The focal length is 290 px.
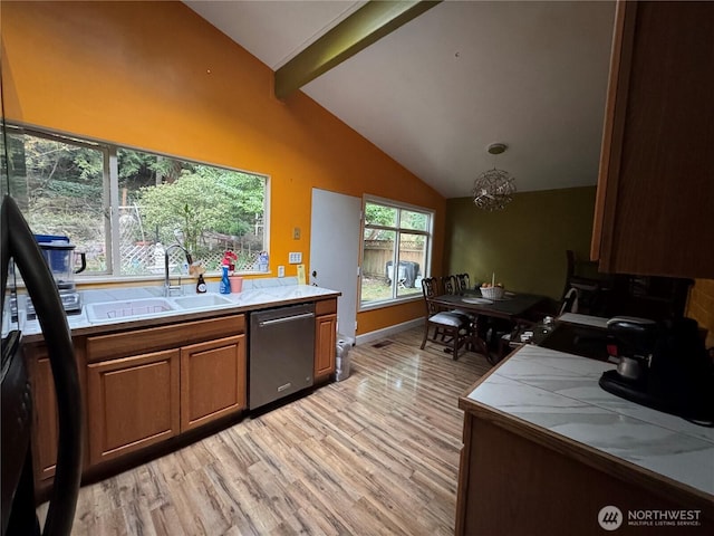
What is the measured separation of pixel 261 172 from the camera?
2.62 m

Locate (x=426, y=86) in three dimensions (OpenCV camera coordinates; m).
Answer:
(0.62, -1.62, 2.59)

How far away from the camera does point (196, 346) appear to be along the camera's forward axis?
180 centimetres

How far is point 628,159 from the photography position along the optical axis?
2.17ft

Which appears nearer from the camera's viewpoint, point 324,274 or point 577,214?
point 324,274

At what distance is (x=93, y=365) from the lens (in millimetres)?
1461

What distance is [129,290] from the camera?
1.98 meters

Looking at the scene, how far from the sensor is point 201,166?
233 cm

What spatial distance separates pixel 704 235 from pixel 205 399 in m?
2.31

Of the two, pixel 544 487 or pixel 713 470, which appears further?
pixel 544 487

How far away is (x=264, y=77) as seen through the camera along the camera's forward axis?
8.47 ft

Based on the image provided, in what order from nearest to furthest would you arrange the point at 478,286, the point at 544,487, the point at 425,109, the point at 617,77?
the point at 617,77 < the point at 544,487 < the point at 425,109 < the point at 478,286

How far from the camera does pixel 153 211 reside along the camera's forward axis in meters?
2.13

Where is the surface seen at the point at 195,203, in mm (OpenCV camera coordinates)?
(-1303, -518, 2336)

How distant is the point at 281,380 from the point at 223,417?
45 cm

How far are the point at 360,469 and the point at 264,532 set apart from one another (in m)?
0.58

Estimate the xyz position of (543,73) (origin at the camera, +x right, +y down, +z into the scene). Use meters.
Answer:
(1.48, -1.55, 2.29)

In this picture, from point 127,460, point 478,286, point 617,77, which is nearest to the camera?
point 617,77

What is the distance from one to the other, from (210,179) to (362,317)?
7.68 feet

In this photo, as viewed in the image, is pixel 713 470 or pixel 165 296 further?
pixel 165 296

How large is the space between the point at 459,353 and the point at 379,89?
9.94 ft

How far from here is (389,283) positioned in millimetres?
4383

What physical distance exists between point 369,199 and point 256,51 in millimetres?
1885
